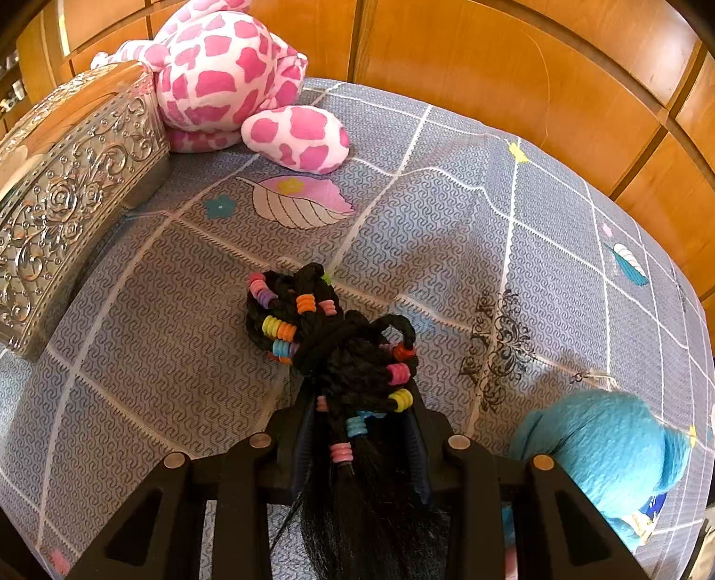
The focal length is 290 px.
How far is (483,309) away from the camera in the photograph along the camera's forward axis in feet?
0.502

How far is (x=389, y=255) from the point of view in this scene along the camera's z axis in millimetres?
160

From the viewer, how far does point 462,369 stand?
5.28 inches

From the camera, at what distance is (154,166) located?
0.483ft

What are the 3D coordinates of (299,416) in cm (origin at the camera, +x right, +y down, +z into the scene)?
(-1.9, 4.1, 8.6)

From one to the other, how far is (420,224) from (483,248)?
0.045 meters

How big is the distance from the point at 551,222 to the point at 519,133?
175mm

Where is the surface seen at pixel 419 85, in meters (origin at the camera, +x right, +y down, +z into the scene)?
(0.077, -0.261, 0.293)

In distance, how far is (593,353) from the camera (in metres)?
0.149

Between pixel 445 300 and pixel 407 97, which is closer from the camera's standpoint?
pixel 445 300

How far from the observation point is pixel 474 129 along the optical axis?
260 mm

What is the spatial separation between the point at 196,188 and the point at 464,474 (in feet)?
0.710

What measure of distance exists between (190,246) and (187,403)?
0.089 meters

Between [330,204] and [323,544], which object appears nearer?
[323,544]

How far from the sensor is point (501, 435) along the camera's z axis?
0.390 feet

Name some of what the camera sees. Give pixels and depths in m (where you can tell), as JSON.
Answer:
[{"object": "blue plush", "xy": [609, 452]}, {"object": "pink spotted plush toy", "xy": [232, 76], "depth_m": 0.122}, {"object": "embossed silver box", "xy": [59, 193]}, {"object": "grey checked bedspread", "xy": [458, 226], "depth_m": 0.179}]

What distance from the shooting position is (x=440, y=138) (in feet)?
0.773

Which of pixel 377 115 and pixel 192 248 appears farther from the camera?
pixel 377 115
